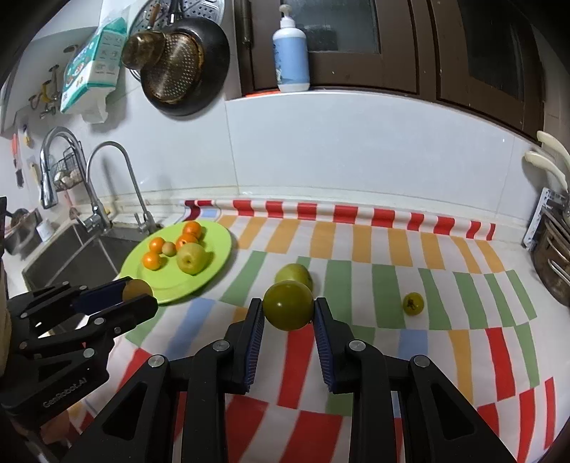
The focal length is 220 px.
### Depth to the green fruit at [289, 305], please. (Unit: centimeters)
~10.9 cm.

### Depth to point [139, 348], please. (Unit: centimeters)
~21.8 cm.

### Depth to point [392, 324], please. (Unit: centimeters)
~23.5 cm.

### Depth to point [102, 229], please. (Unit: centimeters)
~53.3 cm.

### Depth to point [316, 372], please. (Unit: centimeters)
~20.0 cm.

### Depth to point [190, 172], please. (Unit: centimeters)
~46.3 cm.

